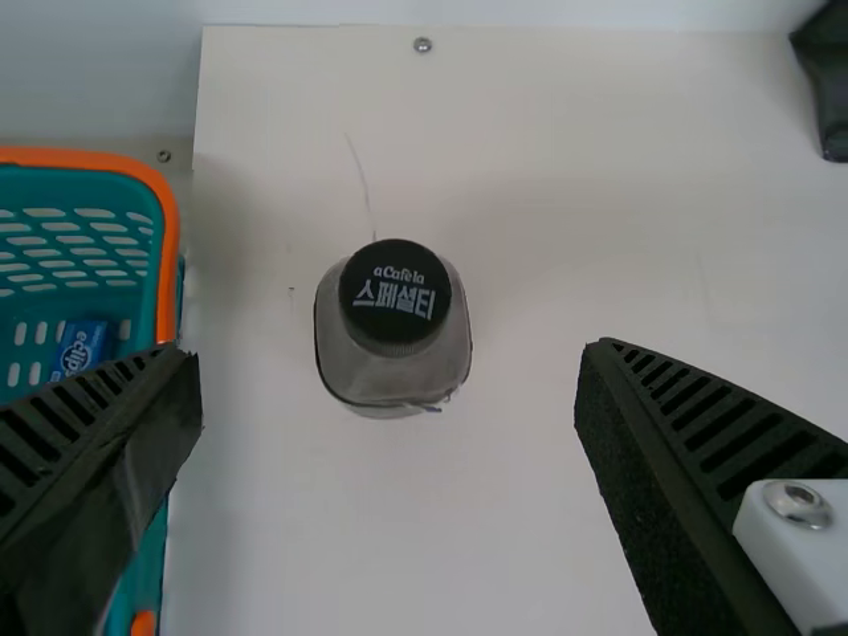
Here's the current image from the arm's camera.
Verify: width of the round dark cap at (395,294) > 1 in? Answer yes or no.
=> yes
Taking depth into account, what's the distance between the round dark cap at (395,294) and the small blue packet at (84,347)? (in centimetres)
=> distance from the round dark cap at (395,294) to the small blue packet at (84,347) is roughly 38.3 cm
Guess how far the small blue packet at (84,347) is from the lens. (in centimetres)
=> From the lens, the small blue packet at (84,347) is about 43.4 cm away.
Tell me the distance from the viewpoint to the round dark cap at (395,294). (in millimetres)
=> The round dark cap at (395,294) sits 174 mm from the camera.
